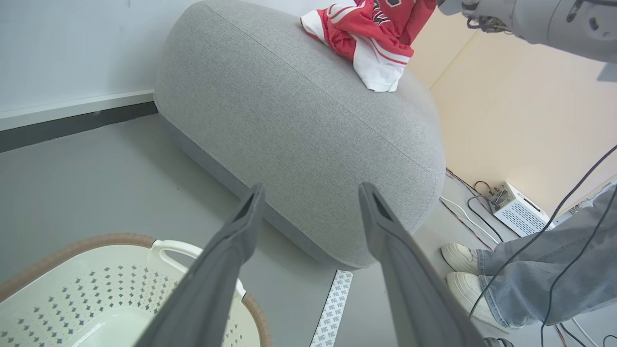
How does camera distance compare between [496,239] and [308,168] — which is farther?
[496,239]

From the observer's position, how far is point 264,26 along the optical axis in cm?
38.7

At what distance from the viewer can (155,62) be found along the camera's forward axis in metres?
0.50

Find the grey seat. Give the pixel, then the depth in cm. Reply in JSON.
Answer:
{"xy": [299, 121], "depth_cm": 35.2}

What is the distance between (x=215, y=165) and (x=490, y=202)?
60.35 inches

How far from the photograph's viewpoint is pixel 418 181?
13.56 inches

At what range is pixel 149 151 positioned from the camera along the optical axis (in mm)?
497

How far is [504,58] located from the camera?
3.615 feet

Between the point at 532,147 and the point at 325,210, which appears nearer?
the point at 325,210

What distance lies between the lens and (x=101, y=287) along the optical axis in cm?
24.8

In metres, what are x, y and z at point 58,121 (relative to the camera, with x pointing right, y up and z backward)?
(-0.449, 0.084, -0.401)

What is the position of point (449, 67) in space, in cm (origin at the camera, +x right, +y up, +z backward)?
(74.3, 52.4, -120.1)

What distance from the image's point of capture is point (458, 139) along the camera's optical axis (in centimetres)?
132.8

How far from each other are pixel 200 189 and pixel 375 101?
1.259 ft

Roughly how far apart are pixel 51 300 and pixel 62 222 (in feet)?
0.59

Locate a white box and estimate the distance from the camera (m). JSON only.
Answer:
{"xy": [518, 209], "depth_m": 1.192}

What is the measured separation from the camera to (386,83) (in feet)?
1.29

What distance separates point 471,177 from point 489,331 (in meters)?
0.99

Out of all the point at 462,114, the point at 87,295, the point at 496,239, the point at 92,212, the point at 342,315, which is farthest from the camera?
the point at 462,114
